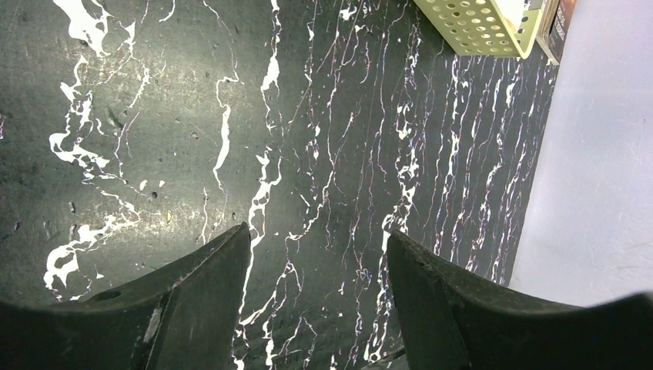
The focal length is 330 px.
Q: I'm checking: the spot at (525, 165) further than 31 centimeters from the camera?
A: yep
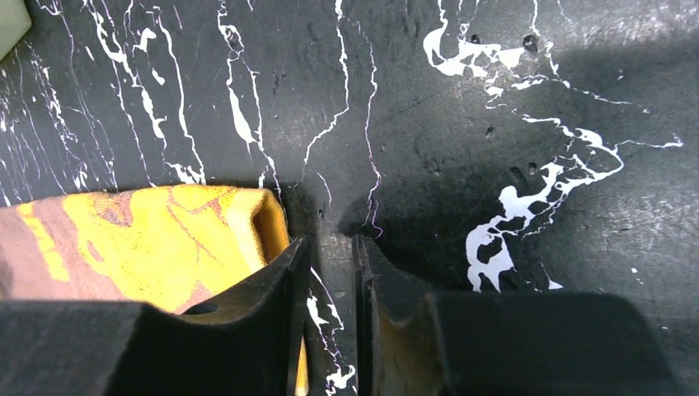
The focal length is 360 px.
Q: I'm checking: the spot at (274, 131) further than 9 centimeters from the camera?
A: yep
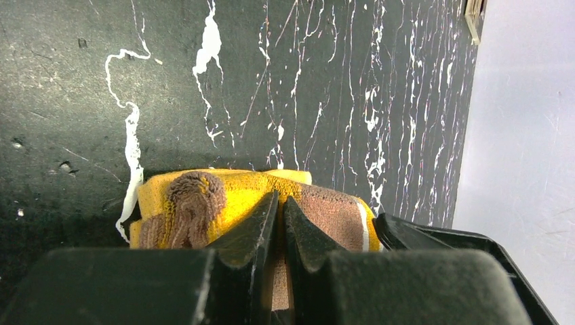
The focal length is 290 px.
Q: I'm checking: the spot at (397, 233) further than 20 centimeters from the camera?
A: nope
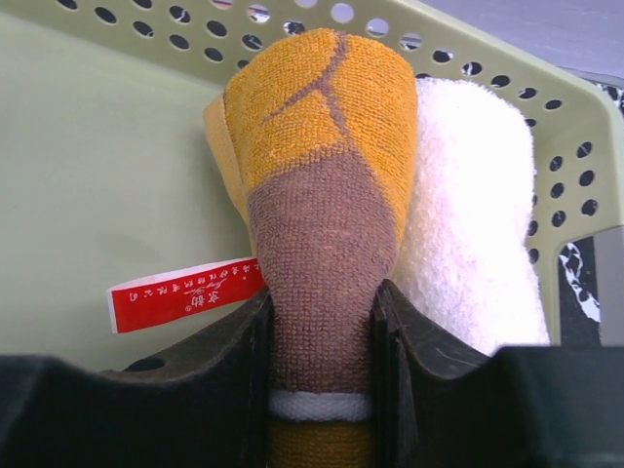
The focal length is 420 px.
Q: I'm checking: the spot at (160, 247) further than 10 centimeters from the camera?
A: yep
